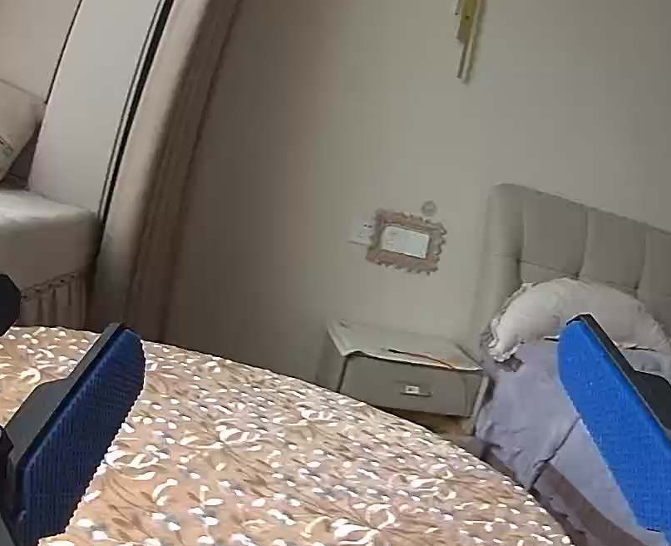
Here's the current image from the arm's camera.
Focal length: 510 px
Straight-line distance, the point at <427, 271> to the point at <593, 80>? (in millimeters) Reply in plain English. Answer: The point at <427, 271> and the point at <593, 80> are 1086 mm apart.
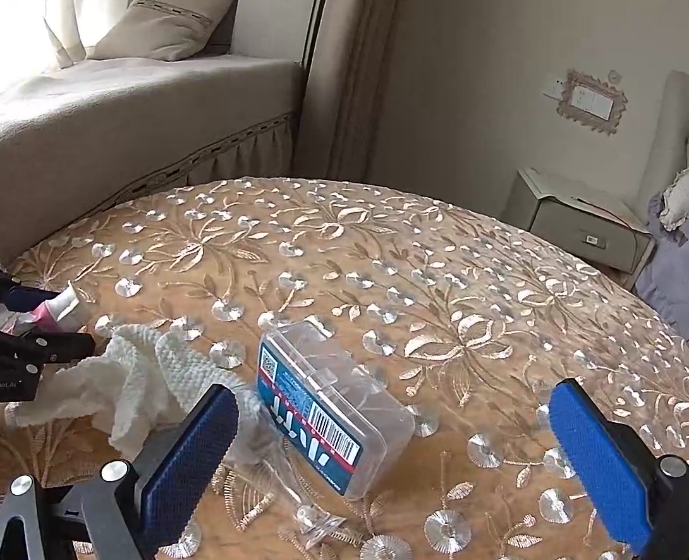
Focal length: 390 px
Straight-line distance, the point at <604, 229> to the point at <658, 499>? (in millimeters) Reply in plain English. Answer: The point at <604, 229> and the point at <658, 499> are 1257 mm apart.
